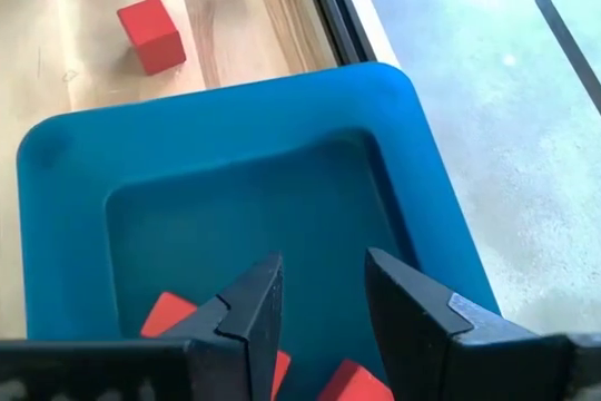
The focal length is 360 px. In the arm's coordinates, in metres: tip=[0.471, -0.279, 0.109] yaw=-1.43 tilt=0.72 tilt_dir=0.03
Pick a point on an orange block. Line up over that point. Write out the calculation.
Orange block: at (173, 307)
Spot straight below the gripper: (292, 297)
Gap right in the picture: about -0.064 m
Gap up in the picture: about -0.008 m
Picture right, in the arm's axes = (cos(yaw), sin(yaw)) = (cos(-1.43), sin(-1.43)) = (0.140, -0.990)
Picture up, in the arm's axes = (-sin(yaw), cos(yaw)) = (0.990, 0.140)
Move = gap right * picture right + gap up * picture up = -0.064 * (0.140, -0.990) + (-0.008) * (0.990, 0.140) = (-0.017, 0.062) m
Target = tip + move = (0.471, -0.279) + (-0.017, 0.062) = (0.454, -0.217) m
Distance to move = sqrt((-0.017)^2 + 0.062^2) = 0.064 m
Already lined up (within 0.02 m)? 0.064 >= 0.02, so no
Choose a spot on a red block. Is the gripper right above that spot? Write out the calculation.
Red block: at (148, 26)
Spot straight below the gripper: (292, 297)
Gap right in the picture: about -0.094 m
Gap up in the picture: about 0.159 m
Picture right, in the arm's axes = (cos(yaw), sin(yaw)) = (cos(-1.43), sin(-1.43)) = (0.140, -0.990)
Picture up, in the arm's axes = (-sin(yaw), cos(yaw)) = (0.990, 0.140)
Move = gap right * picture right + gap up * picture up = -0.094 * (0.140, -0.990) + 0.159 * (0.990, 0.140) = (0.144, 0.115) m
Target = tip + move = (0.471, -0.279) + (0.144, 0.115) = (0.615, -0.164) m
Distance to move = sqrt(0.144^2 + 0.115^2) = 0.184 m
Lined up (within 0.02 m)? 0.184 >= 0.02, so no
